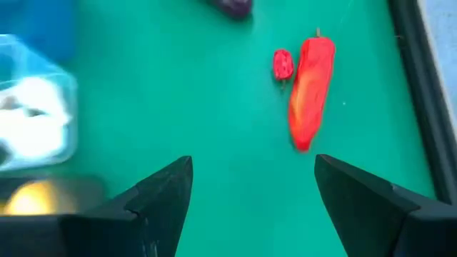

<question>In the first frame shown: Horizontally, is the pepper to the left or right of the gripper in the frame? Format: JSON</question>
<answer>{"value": "right"}</answer>
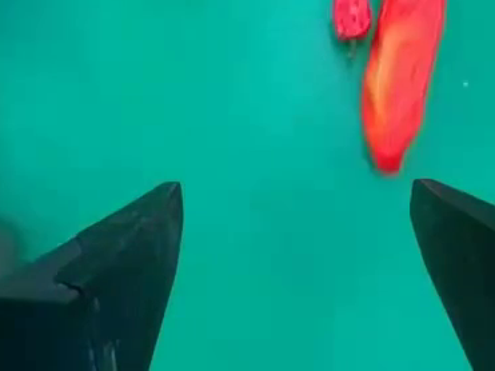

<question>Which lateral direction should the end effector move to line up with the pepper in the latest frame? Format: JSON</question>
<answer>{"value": "right"}</answer>
